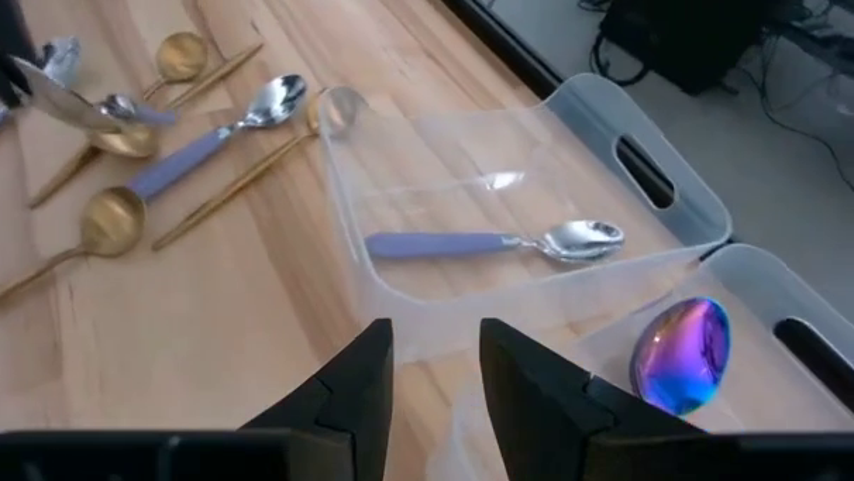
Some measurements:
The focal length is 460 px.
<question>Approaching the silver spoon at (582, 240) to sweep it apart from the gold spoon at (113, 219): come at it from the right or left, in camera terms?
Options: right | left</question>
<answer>left</answer>
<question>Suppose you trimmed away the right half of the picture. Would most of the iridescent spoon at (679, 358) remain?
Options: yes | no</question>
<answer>no</answer>
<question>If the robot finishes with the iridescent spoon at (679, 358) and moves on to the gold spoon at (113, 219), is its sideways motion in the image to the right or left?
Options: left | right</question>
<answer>left</answer>
